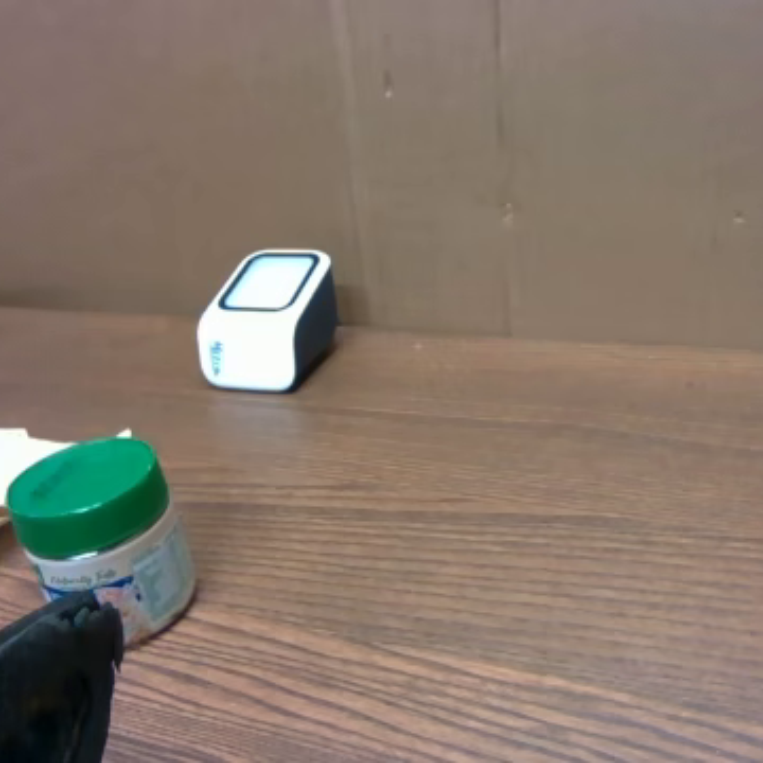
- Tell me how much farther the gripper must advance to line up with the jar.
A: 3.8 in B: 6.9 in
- B: 6.9 in
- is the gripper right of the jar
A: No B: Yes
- B: Yes
